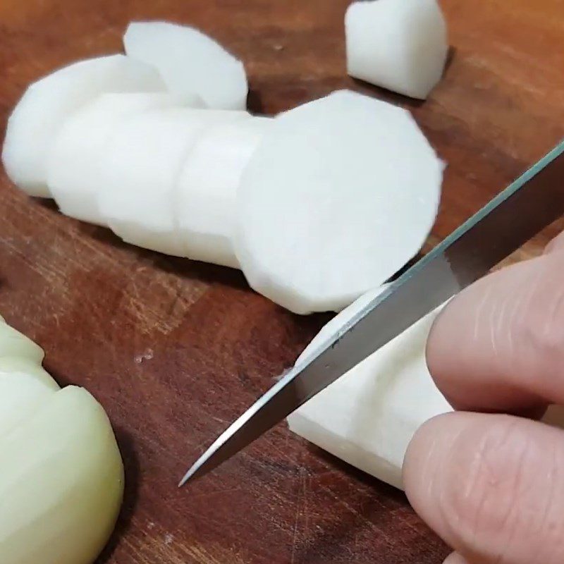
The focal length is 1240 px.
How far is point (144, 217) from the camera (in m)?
0.257
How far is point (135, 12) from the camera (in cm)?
31.1
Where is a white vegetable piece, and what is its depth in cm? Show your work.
Pixel: (334, 201)
Edge pixels: (264, 294), (404, 110)
Span in the image = √((404 - 264)² + (294 - 110)²) = 231 px
Real span ≈ 4.6 cm
Depth = focal length × real span / span in the image = 1240 × 4.6 / 231 = 24.7 cm
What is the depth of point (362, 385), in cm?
22.3
